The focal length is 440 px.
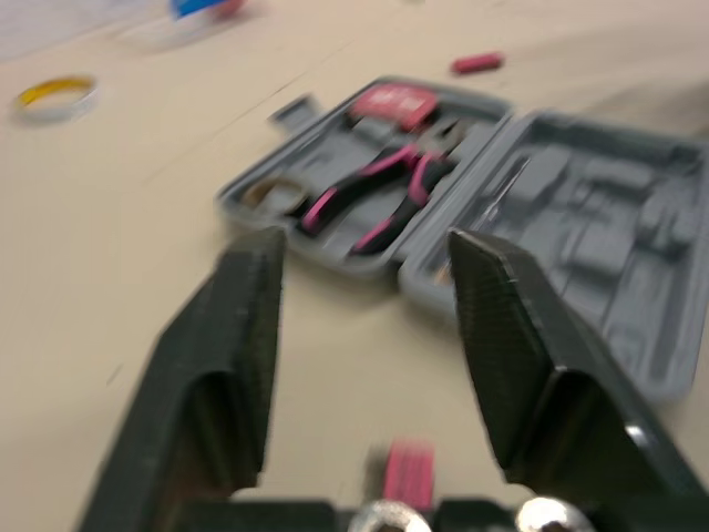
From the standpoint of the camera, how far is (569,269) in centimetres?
19.6

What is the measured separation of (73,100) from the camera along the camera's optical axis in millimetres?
464

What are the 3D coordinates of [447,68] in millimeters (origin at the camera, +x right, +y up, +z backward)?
(94, 201, -442)

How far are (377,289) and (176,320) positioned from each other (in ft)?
0.49

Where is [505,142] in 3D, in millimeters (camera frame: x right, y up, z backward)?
(97, 79, -280)

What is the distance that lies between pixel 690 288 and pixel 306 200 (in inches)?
7.64

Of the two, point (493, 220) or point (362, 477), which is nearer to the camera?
point (362, 477)

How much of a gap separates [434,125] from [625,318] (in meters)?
0.19

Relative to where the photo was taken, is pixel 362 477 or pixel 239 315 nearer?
pixel 239 315

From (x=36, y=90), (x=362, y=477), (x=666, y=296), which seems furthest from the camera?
(x=36, y=90)

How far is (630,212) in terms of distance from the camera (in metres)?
0.23

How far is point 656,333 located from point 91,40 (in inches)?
29.02

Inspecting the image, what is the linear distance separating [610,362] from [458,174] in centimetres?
21.1

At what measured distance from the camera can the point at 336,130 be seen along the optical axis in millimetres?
328

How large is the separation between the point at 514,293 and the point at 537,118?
268mm

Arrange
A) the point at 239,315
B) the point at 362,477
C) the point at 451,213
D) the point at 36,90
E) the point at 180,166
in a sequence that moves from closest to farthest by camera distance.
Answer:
the point at 239,315 < the point at 362,477 < the point at 451,213 < the point at 180,166 < the point at 36,90

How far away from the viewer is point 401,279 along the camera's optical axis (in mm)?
197

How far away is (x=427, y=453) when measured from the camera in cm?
14.3

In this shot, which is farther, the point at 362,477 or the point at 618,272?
the point at 618,272

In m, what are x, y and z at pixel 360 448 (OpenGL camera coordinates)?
(0.002, -0.066, -0.156)

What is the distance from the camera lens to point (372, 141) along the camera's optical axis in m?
0.30

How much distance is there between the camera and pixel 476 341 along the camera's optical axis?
8.6 cm

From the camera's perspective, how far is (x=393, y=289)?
0.690 ft
